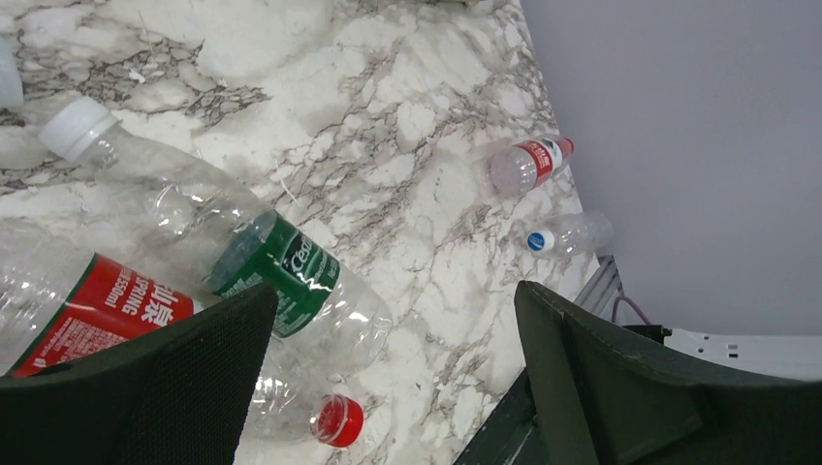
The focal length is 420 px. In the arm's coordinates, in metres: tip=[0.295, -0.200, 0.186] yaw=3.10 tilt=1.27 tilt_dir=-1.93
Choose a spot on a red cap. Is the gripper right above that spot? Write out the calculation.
Red cap: pixel (340, 418)
Spot straight below the gripper: (205, 316)
Gap right in the picture ~ 0.080 m
Gap up in the picture ~ -0.066 m
Picture right, in the arm's axes = (cos(yaw), sin(yaw)) = (cos(3.10), sin(3.10)) = (-0.999, 0.042)
Picture up, in the arm's axes = (-sin(yaw), cos(yaw)) = (-0.042, -0.999)
Move = gap right * picture right + gap up * picture up = 0.080 * (-0.999, 0.042) + (-0.066) * (-0.042, -0.999) = (-0.077, 0.069) m
New position = tip + move = (0.295, -0.200) + (-0.077, 0.069) = (0.218, -0.131) m
Length of the move = sqrt((-0.077)**2 + 0.069**2) = 0.103 m
Lined up (within 0.02 m)? 0.103 >= 0.02, so no
